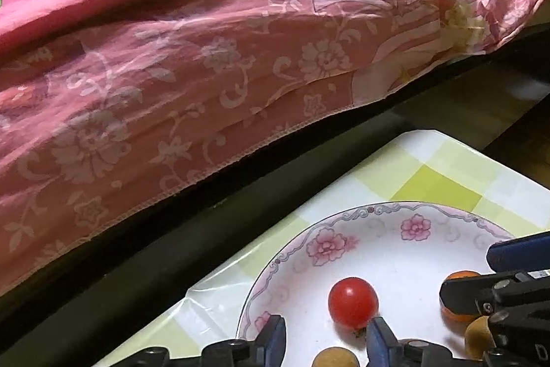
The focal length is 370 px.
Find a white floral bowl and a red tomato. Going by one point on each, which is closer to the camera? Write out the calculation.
White floral bowl: at (404, 247), depth: about 23.2 cm
Red tomato: at (352, 298), depth: about 19.3 cm
Compare the depths: 19.3 < 23.2
Closer: red tomato
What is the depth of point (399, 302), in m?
0.215
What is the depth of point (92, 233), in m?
0.180
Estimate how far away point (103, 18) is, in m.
0.158
